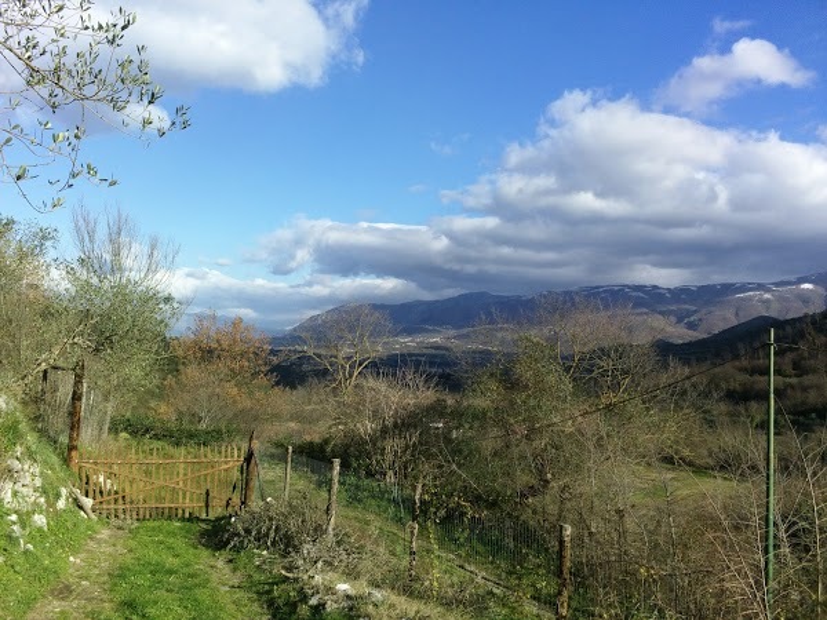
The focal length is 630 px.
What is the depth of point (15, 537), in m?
8.32
